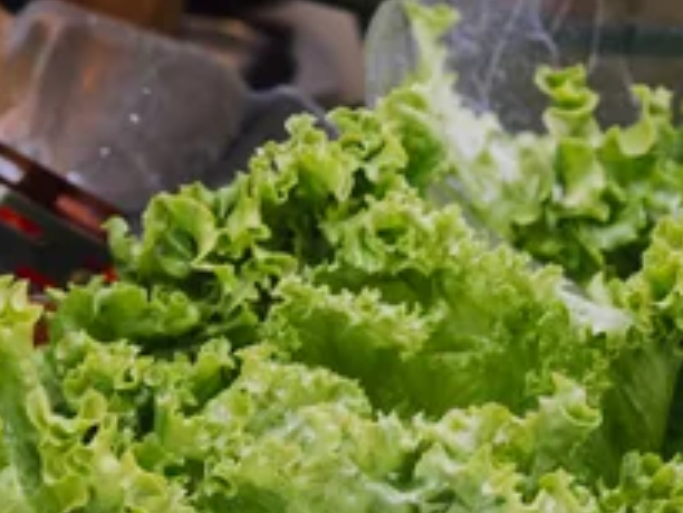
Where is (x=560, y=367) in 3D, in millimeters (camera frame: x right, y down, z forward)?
(81, 41, 1136)

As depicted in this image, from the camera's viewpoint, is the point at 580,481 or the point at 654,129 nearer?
the point at 580,481

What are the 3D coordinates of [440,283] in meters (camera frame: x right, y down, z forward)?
(0.04, 0.01, 1.16)

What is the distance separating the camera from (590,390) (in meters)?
1.11

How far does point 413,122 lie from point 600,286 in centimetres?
11

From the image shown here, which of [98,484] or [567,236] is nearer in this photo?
[98,484]

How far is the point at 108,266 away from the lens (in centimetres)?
139

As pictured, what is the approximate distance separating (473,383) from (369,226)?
7 cm

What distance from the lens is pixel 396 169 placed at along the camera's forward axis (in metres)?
1.19

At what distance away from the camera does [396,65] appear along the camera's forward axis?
1395 millimetres

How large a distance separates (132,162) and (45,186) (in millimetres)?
127

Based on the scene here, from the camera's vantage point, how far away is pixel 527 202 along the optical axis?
129 centimetres

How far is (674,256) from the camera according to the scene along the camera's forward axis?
1098mm

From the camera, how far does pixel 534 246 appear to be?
4.23 ft

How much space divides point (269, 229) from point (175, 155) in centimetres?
34

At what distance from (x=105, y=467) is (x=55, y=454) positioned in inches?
0.9

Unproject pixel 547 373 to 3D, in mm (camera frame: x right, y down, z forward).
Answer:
(75, 43, 1126)

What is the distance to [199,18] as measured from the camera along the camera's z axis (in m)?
2.07

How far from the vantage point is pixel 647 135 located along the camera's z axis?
1.32m

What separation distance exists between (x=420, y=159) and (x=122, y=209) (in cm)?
28
